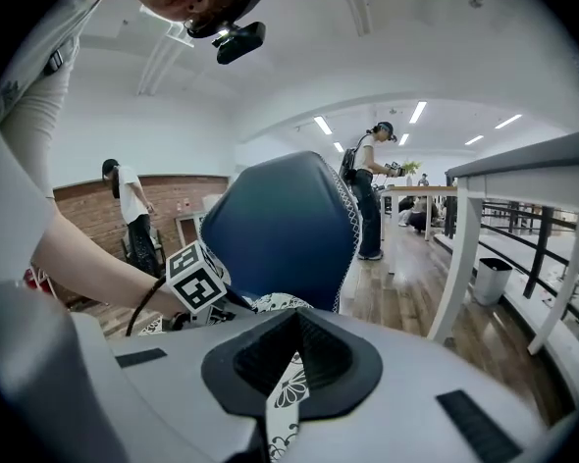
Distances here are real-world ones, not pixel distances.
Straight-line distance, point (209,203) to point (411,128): 20.4 feet.
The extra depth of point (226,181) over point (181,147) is 3.3 feet.
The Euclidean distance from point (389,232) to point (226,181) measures 11.2 feet.
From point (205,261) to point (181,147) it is 9.5 feet.
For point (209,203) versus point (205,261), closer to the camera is point (205,261).
